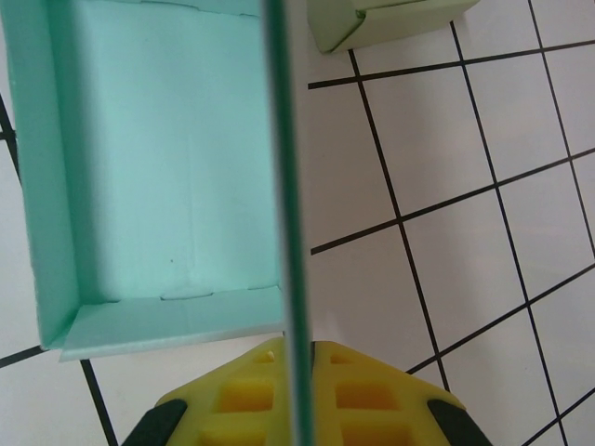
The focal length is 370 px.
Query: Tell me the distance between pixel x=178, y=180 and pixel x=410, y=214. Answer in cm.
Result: Looks like 15.6 cm.
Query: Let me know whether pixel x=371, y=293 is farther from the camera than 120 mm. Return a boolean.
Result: True
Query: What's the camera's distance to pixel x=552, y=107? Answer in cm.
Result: That's 32.3 cm.
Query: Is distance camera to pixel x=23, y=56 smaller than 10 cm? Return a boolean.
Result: False
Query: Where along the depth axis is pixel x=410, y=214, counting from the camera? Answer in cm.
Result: Its depth is about 25.6 cm.
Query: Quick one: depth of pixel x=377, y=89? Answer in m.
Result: Close to 0.252 m.
